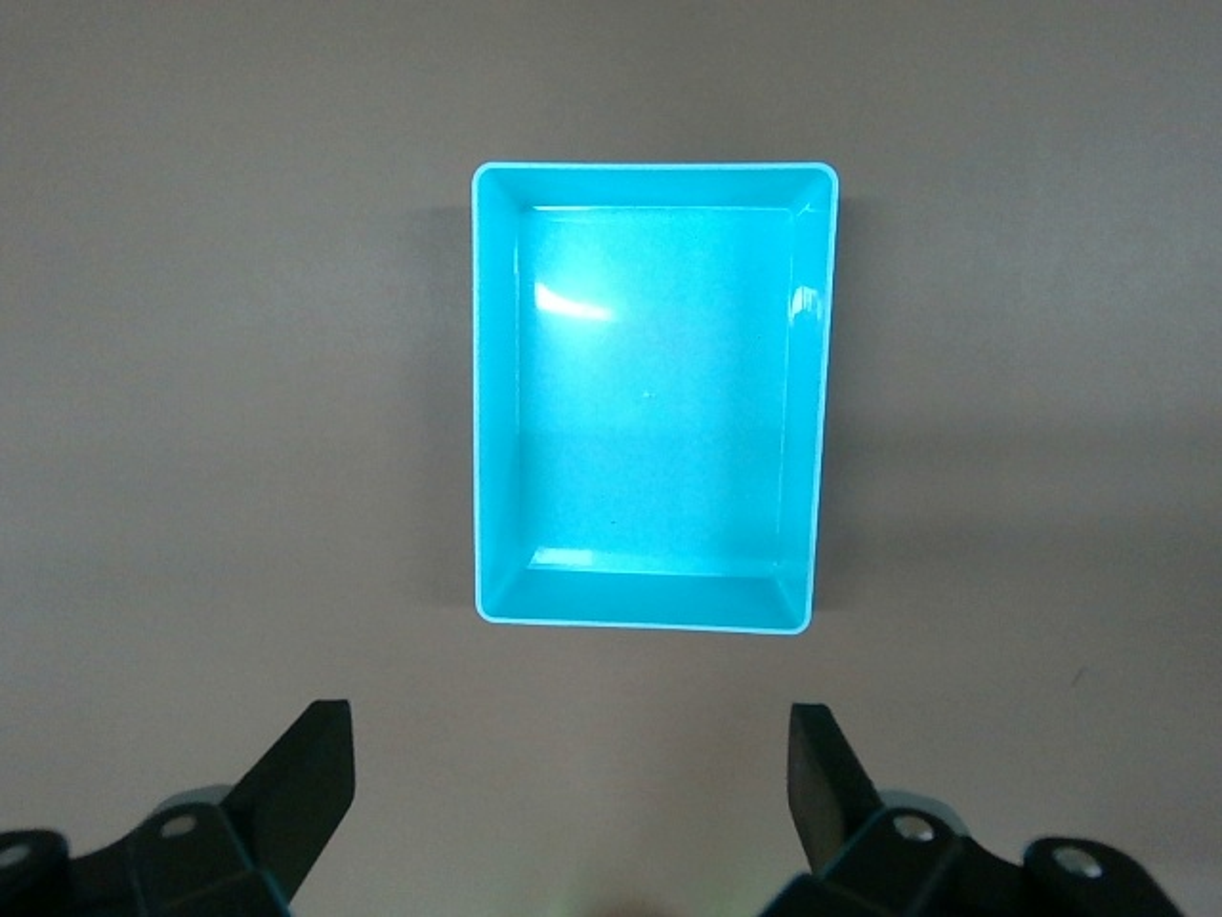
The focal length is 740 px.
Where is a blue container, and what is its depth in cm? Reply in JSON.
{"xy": [655, 297], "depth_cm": 59.3}
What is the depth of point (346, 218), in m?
0.597
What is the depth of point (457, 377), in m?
0.613
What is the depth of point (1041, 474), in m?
0.596
